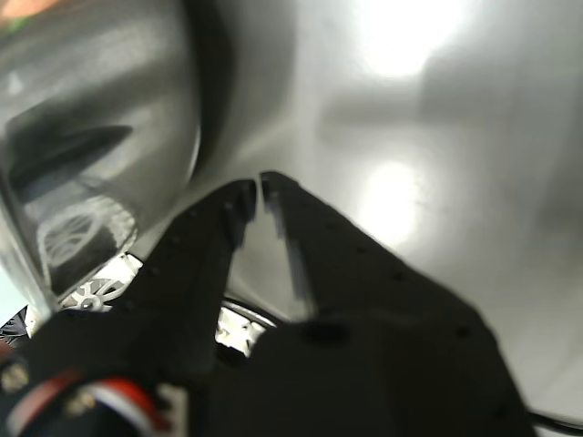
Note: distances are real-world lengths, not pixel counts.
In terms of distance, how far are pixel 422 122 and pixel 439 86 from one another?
0.015 metres

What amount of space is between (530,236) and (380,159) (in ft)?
0.201

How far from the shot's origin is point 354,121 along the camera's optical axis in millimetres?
130

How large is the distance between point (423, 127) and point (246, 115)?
0.072 m

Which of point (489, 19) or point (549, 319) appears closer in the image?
point (489, 19)

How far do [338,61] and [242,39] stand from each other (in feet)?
0.129

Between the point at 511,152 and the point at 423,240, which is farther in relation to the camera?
the point at 423,240

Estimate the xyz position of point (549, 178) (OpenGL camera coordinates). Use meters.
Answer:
(0.083, 0.013, -0.097)

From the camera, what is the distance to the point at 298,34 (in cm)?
12.0

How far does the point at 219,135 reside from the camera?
171 mm

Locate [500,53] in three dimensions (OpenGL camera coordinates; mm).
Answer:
(61, 47, -87)

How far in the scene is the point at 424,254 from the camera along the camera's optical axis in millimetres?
145

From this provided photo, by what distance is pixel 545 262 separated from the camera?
0.113 m

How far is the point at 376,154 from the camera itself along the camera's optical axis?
132 mm

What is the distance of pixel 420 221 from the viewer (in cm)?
13.8

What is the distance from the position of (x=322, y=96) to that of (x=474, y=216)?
6.7 cm

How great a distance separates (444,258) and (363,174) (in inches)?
1.77

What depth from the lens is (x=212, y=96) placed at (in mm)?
159

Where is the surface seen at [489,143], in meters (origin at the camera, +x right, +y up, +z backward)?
(0.064, 0.024, -0.105)

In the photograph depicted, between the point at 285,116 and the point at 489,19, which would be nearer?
the point at 489,19

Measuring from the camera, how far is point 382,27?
0.339ft
